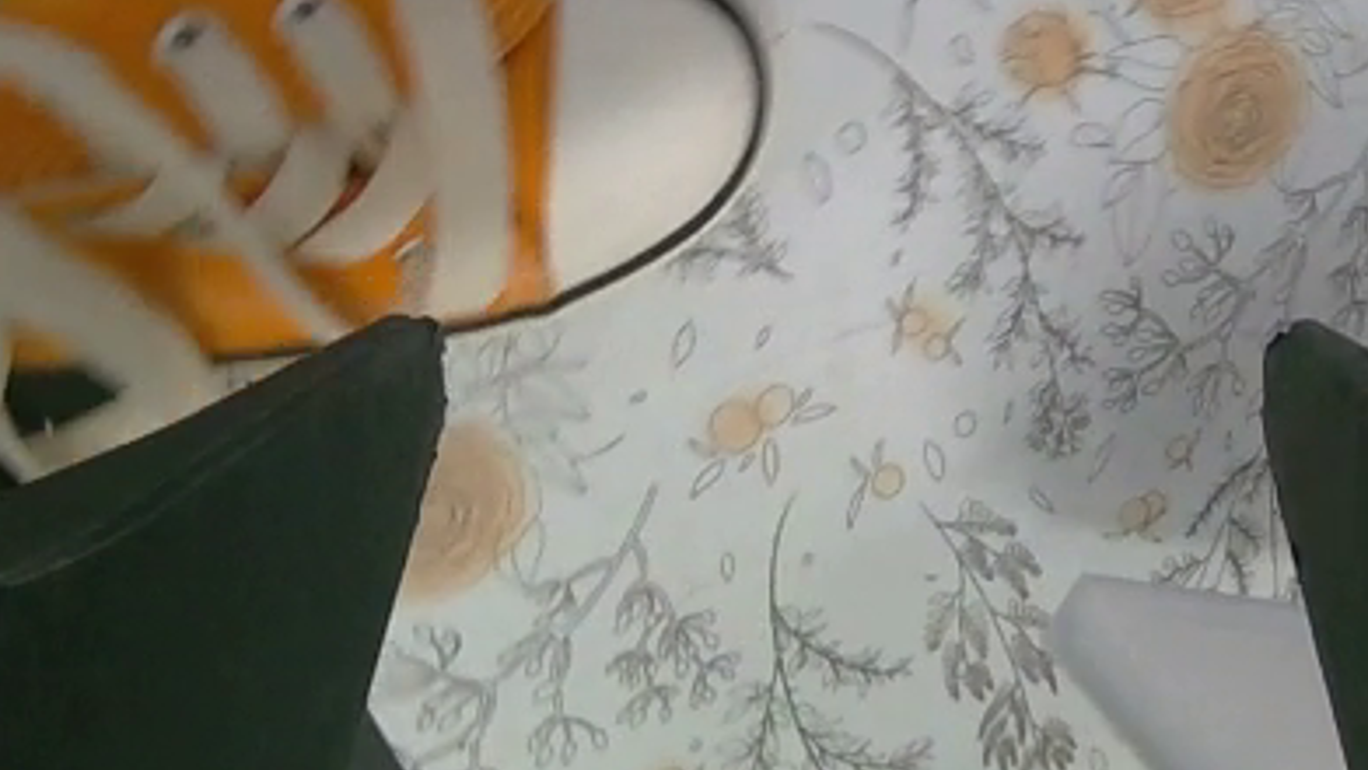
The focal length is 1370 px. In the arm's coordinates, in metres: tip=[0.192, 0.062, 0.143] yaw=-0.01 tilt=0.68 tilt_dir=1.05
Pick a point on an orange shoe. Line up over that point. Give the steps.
Orange shoe: pixel (159, 131)
Going straight down, the gripper lands at: (654, 144)
Offset right in the image ≈ -0.073 m
Offset up in the image ≈ 0.013 m
Image right, in the arm's axes = (cos(yaw), sin(yaw)) = (cos(-0.01), sin(-0.01)) = (1.000, -0.010)
Image up, in the arm's axes = (-sin(yaw), cos(yaw)) = (0.010, 1.000)
Move = offset right * image right + offset up * image up = -0.073 * (1.000, -0.010) + 0.013 * (0.010, 1.000) = (-0.073, 0.014) m
New position = tip + move = (0.192, 0.062) + (-0.073, 0.014) = (0.119, 0.076) m
Length of the move = sqrt((-0.073)^2 + 0.014^2) = 0.074 m
Already lined up (within 0.02 m)? 0.074 >= 0.02, so no
